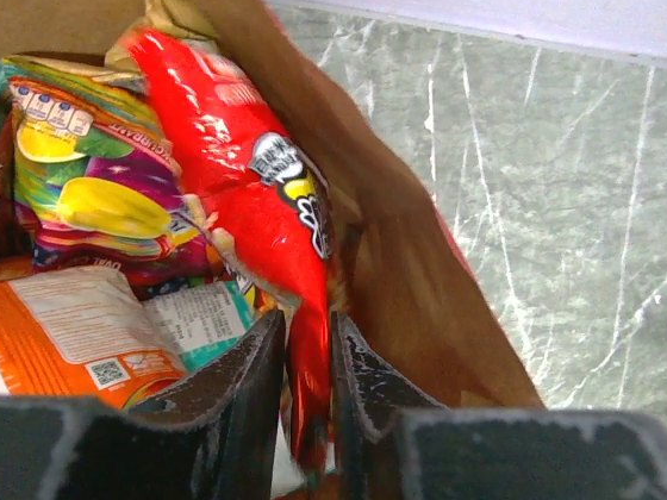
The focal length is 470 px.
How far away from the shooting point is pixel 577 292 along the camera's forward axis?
0.455 m

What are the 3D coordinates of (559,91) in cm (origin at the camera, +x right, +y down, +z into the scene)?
(22.6, -15.9, 47.2)

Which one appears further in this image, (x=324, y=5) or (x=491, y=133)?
(x=491, y=133)

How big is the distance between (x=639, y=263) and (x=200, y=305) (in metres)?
0.454

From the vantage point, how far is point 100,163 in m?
0.210

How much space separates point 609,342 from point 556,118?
229 millimetres

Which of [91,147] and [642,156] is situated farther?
[642,156]

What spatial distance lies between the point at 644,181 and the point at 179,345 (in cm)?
50.2

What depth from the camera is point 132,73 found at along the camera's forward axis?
0.231 meters

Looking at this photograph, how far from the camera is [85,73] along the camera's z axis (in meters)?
0.222

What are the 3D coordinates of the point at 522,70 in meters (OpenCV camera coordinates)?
(0.184, -0.175, 0.460)

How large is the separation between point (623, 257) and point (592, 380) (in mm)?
130

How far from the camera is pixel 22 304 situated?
0.591ft

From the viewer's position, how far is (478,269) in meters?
0.424

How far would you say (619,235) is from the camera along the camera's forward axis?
478mm

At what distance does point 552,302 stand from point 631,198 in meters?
0.152

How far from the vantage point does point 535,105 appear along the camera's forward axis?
1.513 ft

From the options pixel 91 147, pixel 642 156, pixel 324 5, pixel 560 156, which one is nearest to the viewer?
pixel 91 147

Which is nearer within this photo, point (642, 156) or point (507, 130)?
point (507, 130)

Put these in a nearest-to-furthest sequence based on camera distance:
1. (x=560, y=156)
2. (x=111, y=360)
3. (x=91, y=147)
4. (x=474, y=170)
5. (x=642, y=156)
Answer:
(x=111, y=360)
(x=91, y=147)
(x=474, y=170)
(x=560, y=156)
(x=642, y=156)

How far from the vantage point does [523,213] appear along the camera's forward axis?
44.5 centimetres

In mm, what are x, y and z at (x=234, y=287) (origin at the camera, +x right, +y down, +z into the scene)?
(-55, 21, 259)

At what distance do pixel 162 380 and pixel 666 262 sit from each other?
526 mm
